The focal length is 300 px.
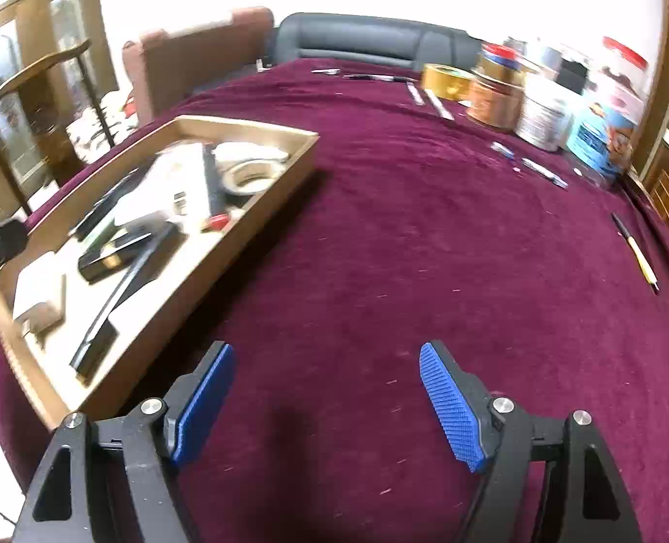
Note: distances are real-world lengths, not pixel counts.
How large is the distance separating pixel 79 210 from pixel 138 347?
0.208 metres

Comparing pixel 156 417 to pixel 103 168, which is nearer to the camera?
pixel 156 417

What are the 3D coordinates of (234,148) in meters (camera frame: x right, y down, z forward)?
(-0.094, -0.117, 0.257)

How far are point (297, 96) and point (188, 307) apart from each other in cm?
38.6

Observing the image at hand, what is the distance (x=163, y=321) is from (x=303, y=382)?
83mm

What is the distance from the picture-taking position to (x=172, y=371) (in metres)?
0.151

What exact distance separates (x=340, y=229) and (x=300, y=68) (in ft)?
1.720

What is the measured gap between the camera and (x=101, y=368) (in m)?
0.142

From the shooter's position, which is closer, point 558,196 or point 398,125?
point 558,196

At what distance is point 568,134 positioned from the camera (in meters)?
0.318

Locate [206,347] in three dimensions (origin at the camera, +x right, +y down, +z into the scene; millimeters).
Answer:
(-76, 45, 162)

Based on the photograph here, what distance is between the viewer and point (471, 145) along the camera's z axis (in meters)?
0.330

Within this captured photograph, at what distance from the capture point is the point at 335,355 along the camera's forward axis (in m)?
0.164

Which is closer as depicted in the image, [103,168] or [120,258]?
[120,258]

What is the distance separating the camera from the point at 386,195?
25.6cm

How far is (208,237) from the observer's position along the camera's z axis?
21.6cm

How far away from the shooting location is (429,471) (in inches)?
4.80
